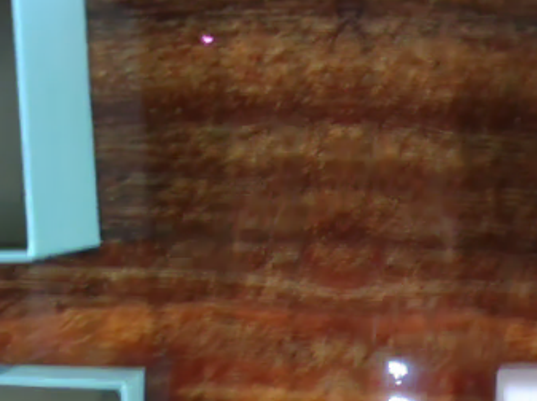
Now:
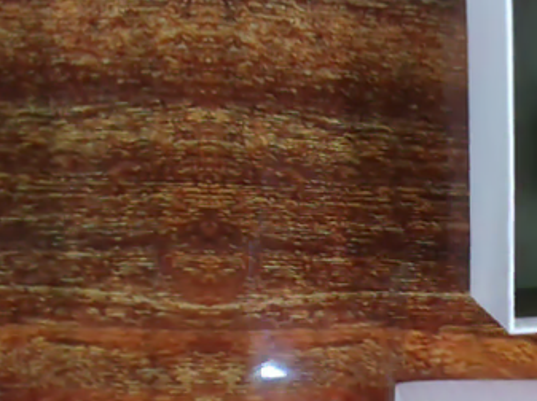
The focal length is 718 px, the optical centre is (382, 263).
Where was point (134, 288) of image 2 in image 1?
[283, 275]
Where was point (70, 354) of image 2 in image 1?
[231, 330]
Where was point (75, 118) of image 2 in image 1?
[243, 135]
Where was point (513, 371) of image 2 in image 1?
out of view
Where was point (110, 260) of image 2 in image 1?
[266, 251]
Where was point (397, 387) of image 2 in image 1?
[499, 370]
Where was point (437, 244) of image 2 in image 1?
out of view
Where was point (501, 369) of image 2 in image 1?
out of view
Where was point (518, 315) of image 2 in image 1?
out of view
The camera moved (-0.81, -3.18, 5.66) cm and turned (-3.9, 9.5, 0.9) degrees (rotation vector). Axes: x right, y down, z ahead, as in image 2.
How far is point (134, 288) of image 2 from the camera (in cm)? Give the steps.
Match in image 1: (283, 275)
Lens distortion: small
Corrected for the turn = (283, 275) rotated by (3.9, -9.5, -0.9) degrees = (157, 228)
Parallax in y = 228 - 288 = -60 px
Pixels from centre = 228 - 263 = -35 px
Depth = (focal length * move down - pixels from centre * move ahead) / parallax = (718 * (-3.18) - (-35) * 5.66) / (-60) = (-2283.24 - (-198.1)) / (-60) = -2085.14 / (-60) = 34.8 cm
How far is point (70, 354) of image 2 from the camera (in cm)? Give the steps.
Match in image 1: (231, 330)
Lens distortion: small
Corrected for the turn = (231, 330) rotated by (3.9, -9.5, -0.9) degrees = (103, 286)
Parallax in y = 286 - 354 = -68 px
Pixels from centre = 286 - 263 = 23 px
Depth = (focal length * move down - pixels from centre * move ahead) / parallax = (718 * (-3.18) - 23 * 5.66) / (-68) = (-2283.24 - 130.18) / (-68) = -2413.42 / (-68) = 35.5 cm
